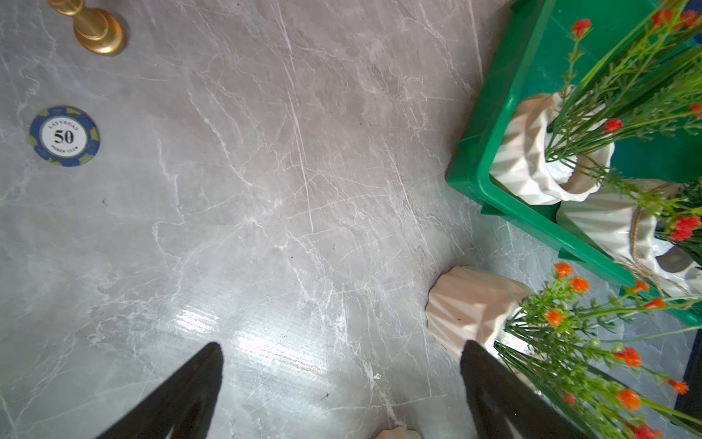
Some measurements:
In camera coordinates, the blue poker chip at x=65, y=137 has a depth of 18 centimetres.
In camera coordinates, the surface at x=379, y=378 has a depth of 25 centimetres.
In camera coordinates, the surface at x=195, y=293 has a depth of 21 centimetres.
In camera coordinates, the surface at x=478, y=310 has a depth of 21 centimetres.
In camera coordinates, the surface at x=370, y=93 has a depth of 24 centimetres.
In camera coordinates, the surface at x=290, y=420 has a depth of 23 centimetres.
